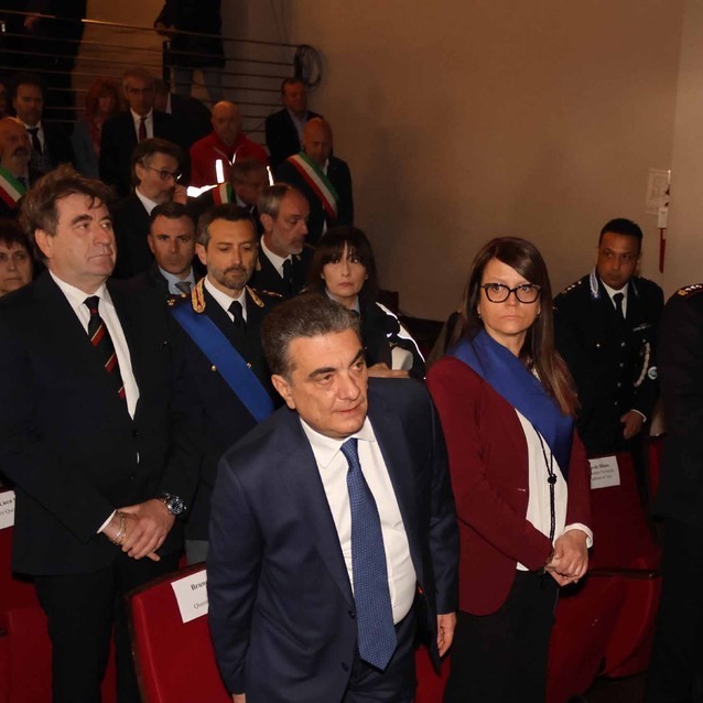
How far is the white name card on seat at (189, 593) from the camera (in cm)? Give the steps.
Endpoints: (188, 574), (200, 617)
Physical span ≈ 11.1 cm
Apparent span = √((200 - 188)² + (617 - 574)²) = 45 px
Focal length ≈ 1030 px
Distance = focal length × physical span / apparent span = 1030 × 11.1 / 45 = 254.1 cm
